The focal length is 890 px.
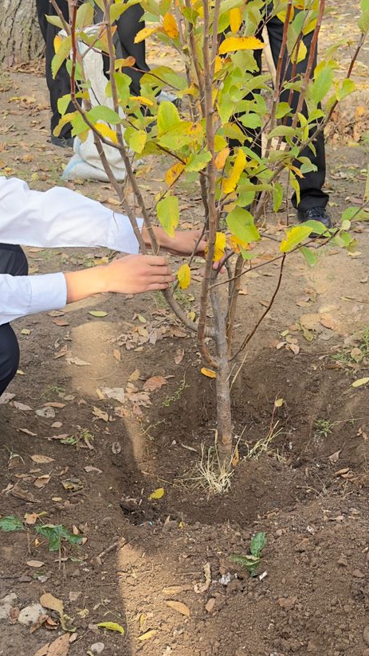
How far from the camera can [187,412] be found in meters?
3.33

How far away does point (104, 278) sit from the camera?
2.36 metres

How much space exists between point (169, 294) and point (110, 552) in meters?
0.77

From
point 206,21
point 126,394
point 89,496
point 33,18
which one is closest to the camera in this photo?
point 206,21

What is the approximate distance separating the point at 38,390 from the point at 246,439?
794 mm

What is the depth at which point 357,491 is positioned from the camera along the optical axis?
2773mm

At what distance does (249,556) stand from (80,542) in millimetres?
503

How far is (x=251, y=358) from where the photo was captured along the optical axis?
3.49m

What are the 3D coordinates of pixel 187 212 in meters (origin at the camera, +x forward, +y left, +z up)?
(4.93, -0.02, 0.62)

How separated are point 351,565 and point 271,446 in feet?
3.02

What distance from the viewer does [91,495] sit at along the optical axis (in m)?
2.80

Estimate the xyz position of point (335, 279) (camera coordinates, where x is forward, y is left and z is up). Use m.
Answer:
(4.08, -0.69, 0.22)

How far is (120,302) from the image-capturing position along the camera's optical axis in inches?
156

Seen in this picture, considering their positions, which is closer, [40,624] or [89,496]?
[40,624]

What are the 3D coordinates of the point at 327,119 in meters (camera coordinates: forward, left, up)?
(2.51, -0.40, 0.58)

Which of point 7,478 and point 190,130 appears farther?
point 7,478

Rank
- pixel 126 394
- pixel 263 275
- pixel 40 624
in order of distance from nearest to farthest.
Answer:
1. pixel 40 624
2. pixel 126 394
3. pixel 263 275

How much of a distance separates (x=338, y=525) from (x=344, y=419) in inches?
29.9

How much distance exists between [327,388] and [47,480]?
3.67 ft

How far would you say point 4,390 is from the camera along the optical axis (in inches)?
122

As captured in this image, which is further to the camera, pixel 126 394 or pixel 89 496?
pixel 126 394

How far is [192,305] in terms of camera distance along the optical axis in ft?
13.1

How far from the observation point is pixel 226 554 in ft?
8.18
